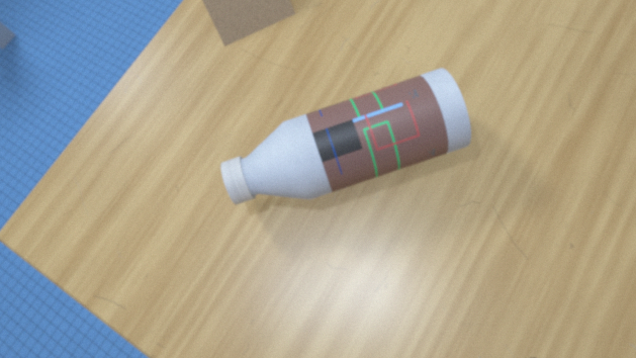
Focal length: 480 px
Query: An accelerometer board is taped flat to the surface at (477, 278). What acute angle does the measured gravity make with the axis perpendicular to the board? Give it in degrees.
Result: 0 degrees
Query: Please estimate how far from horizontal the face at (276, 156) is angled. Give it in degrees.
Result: 25 degrees
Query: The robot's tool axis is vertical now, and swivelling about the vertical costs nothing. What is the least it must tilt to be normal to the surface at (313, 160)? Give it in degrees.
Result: 29 degrees
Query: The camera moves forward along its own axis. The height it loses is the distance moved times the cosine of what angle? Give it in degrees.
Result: 20 degrees
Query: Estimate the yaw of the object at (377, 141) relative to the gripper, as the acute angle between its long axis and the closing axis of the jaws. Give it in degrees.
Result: 17 degrees
